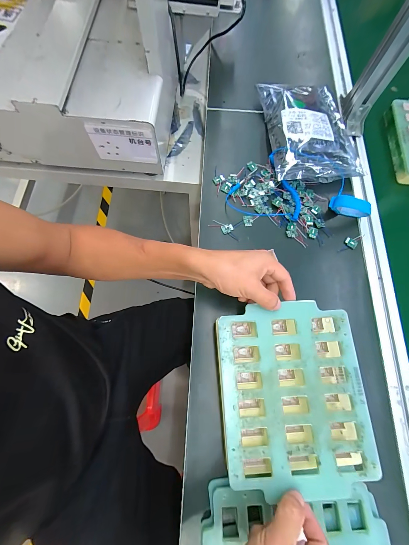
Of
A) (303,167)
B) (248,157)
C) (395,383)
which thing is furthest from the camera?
(248,157)

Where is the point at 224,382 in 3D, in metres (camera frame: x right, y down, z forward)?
(0.026, 0.142, 0.299)

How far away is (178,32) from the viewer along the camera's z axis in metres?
0.562

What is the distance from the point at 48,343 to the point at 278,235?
0.386 metres

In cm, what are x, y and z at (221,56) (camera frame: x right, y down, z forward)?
(4.5, -57.0, 61.1)

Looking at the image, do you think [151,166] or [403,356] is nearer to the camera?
[403,356]

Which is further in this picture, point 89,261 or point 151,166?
point 151,166

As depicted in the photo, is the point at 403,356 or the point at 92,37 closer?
the point at 403,356

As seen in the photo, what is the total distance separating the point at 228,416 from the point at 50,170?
62.8 centimetres

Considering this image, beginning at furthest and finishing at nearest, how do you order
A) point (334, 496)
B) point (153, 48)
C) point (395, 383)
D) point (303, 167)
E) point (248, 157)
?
1. point (153, 48)
2. point (248, 157)
3. point (303, 167)
4. point (395, 383)
5. point (334, 496)

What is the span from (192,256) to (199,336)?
15.0 centimetres

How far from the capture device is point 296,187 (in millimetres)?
452

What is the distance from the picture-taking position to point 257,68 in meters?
0.628

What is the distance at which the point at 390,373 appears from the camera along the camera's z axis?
356 mm

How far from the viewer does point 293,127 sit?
446 mm

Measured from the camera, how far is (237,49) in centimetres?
58.6

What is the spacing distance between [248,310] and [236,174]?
0.278 m

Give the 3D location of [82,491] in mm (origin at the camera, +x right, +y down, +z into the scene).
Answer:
(-194, 350, 369)

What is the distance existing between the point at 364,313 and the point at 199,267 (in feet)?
0.987

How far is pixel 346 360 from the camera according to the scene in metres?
0.304

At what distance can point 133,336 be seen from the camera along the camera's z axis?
0.509 m

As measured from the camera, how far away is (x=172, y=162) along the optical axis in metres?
0.565

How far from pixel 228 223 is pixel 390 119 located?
475 millimetres
